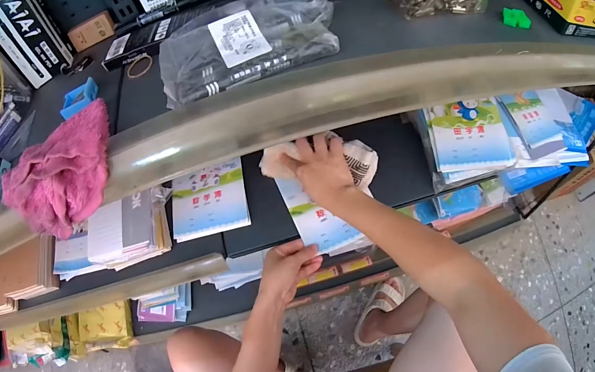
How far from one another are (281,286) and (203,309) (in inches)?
22.59

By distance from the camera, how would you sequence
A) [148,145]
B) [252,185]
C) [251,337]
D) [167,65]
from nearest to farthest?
[148,145] < [167,65] < [251,337] < [252,185]

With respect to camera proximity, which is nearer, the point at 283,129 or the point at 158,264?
the point at 283,129

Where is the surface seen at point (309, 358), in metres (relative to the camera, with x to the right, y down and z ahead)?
(0.041, 0.572, 0.956)

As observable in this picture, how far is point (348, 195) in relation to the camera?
46.3cm

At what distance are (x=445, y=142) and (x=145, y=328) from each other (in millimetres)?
989

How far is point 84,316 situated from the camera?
0.841 meters

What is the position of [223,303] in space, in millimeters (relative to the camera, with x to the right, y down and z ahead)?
(-227, 358, 915)

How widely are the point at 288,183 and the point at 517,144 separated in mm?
459

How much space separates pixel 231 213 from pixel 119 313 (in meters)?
0.654

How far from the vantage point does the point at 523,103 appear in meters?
0.554

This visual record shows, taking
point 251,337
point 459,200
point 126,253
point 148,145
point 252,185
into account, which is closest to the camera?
point 148,145

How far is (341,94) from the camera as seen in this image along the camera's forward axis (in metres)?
0.241

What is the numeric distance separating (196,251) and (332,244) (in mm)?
234

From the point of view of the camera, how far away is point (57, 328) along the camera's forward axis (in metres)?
0.701

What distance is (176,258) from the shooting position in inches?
20.50

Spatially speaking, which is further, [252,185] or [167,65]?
[252,185]

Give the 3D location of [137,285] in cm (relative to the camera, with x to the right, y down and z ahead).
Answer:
(-29.4, 17.6, 51.3)

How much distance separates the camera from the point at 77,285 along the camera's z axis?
1.727ft

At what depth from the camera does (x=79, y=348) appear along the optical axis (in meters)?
0.786

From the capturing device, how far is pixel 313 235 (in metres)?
0.526

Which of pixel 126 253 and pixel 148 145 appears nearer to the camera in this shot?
pixel 148 145

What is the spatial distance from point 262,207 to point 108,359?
1.019m
